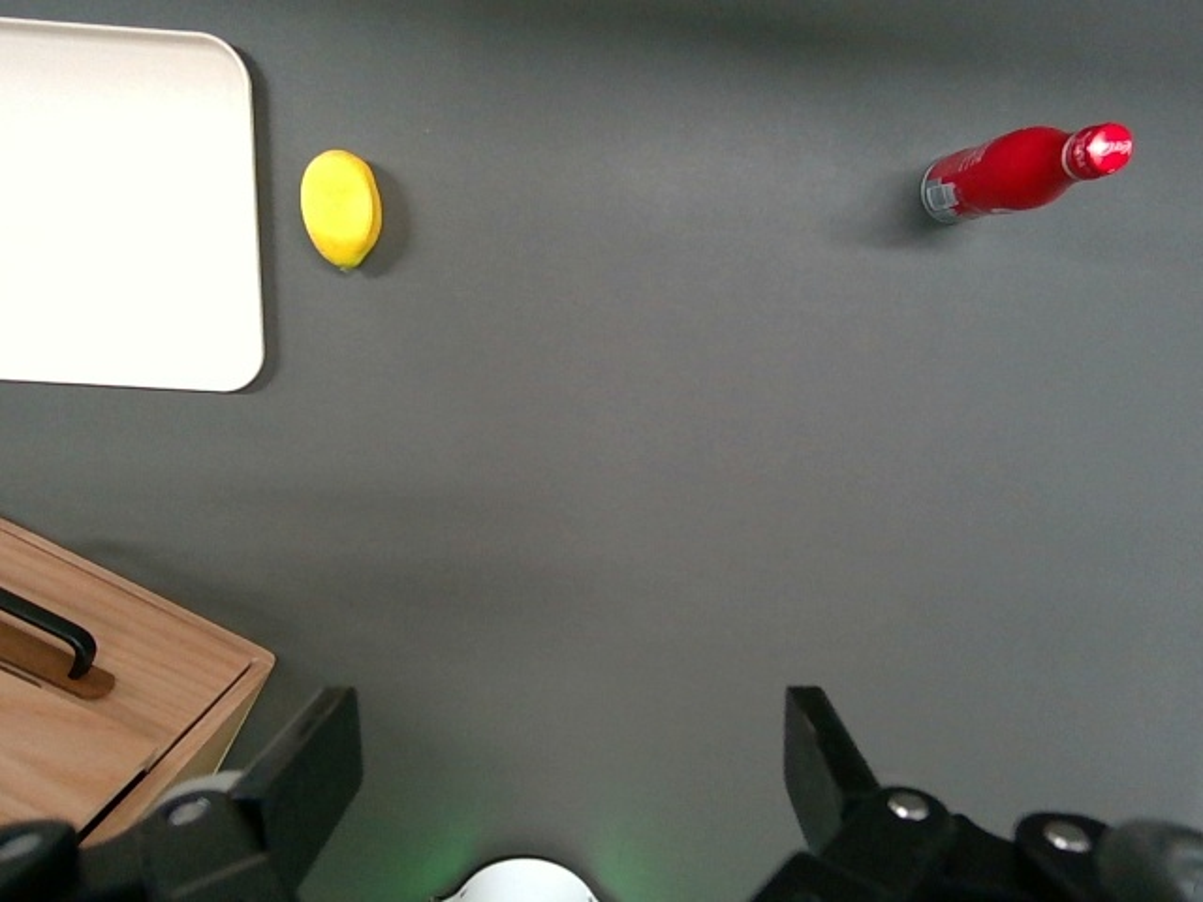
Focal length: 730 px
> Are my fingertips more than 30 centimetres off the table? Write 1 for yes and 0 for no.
1.
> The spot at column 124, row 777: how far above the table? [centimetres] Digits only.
20.4
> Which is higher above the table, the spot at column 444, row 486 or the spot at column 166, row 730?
spot at column 166, row 730
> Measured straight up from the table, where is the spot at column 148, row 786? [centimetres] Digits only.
18.8
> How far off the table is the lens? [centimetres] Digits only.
61.0
